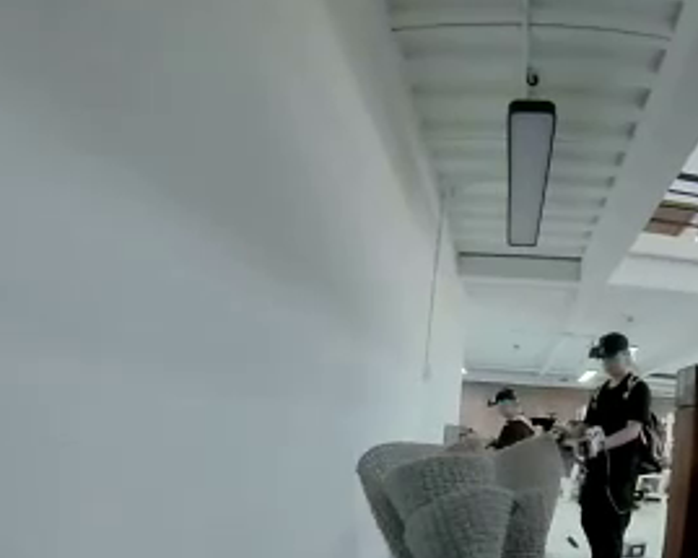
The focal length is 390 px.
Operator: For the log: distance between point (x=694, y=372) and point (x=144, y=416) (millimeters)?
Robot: Approximately 1539 millimeters.
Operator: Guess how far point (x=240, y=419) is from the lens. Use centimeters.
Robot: 79.2 centimeters from the camera.
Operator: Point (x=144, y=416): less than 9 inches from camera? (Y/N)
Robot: N
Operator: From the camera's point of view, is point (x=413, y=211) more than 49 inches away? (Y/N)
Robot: Y
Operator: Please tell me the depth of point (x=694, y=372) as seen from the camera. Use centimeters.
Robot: Depth: 98.6 centimeters.
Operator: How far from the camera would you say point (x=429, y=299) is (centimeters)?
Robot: The depth is 248.9 centimeters.
